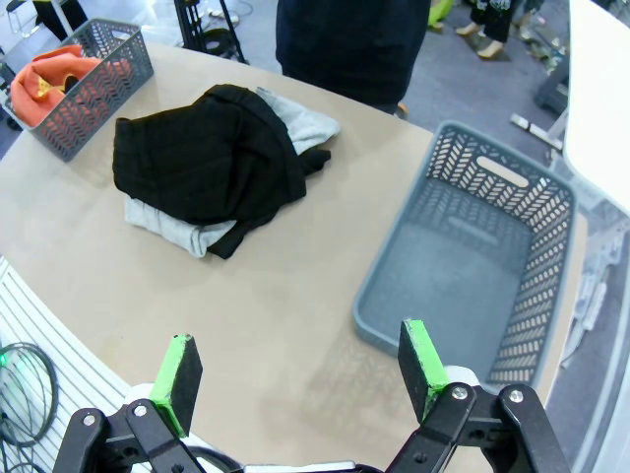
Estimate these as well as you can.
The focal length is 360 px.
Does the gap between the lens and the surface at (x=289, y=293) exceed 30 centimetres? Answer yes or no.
yes
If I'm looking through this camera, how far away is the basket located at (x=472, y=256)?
The basket located at (x=472, y=256) has a depth from the camera of 49.6 centimetres.
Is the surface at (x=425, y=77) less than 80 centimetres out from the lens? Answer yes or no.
no
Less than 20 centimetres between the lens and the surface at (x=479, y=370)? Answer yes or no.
no
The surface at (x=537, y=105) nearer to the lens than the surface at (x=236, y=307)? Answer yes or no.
no
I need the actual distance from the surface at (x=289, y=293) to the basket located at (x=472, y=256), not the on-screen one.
Between the surface at (x=289, y=293) and the basket located at (x=472, y=256), the distance is 27.2 centimetres.
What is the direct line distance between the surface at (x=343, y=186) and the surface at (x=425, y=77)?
The vector from the surface at (x=343, y=186) to the surface at (x=425, y=77) has a length of 169.1 centimetres.
